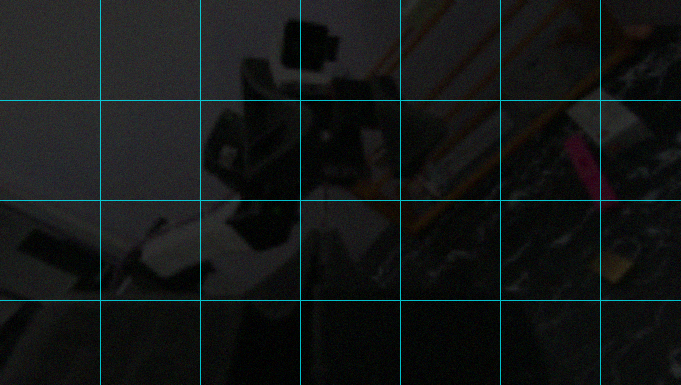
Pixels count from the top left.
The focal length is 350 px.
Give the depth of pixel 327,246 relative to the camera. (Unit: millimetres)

117mm

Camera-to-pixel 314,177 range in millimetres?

273mm

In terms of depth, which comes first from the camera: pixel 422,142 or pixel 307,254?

pixel 307,254

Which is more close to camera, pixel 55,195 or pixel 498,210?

pixel 498,210

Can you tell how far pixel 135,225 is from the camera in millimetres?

845mm

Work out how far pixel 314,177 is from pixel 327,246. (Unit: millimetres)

161mm

